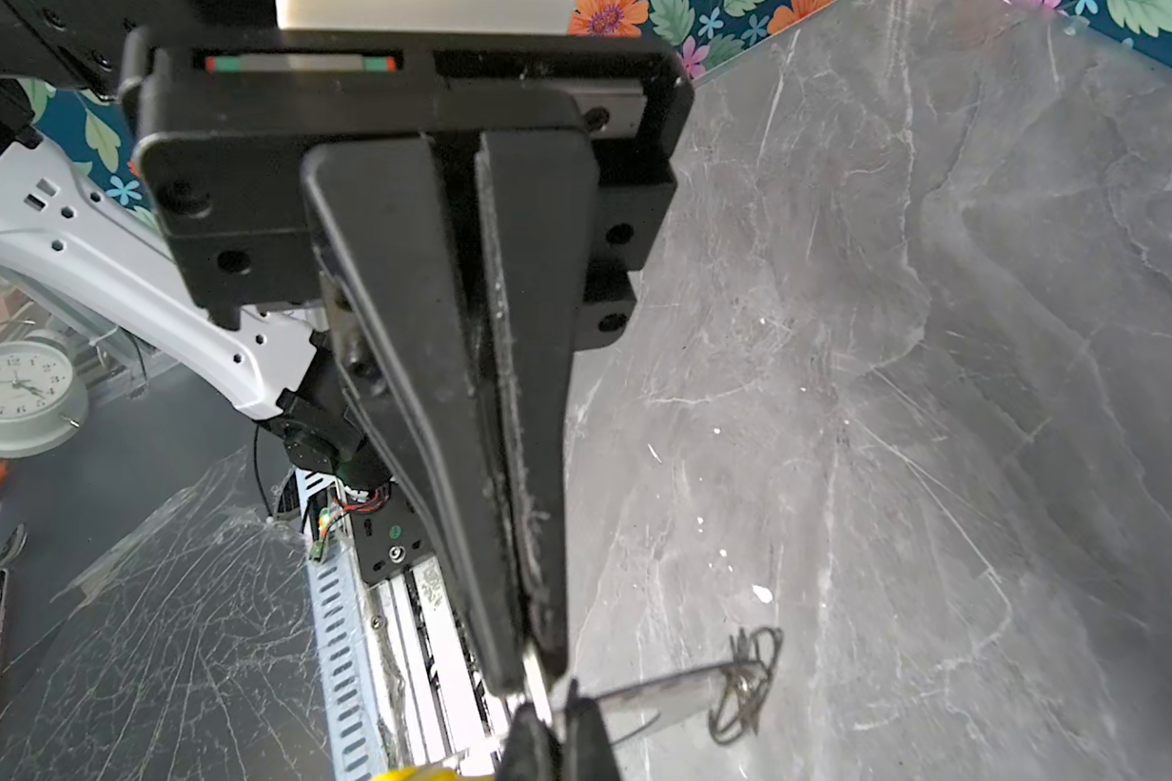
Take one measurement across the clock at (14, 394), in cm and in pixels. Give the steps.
Actual size: about 12.0 cm
Edges: (1, 341), (31, 455)
Size in the image = sqrt((31 - 1)^2 + (455 - 341)^2) = 118 px
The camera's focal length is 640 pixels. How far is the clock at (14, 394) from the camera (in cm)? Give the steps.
Distance = focal length * actual size / size in the image = 640 * 12.0 / 118 = 65.1 cm
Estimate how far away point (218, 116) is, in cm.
9.9
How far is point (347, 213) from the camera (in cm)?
10.0
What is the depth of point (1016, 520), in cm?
41.2
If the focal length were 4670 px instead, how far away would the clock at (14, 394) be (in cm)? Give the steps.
Distance = focal length * actual size / size in the image = 4670 * 12.0 / 118 = 474.9 cm
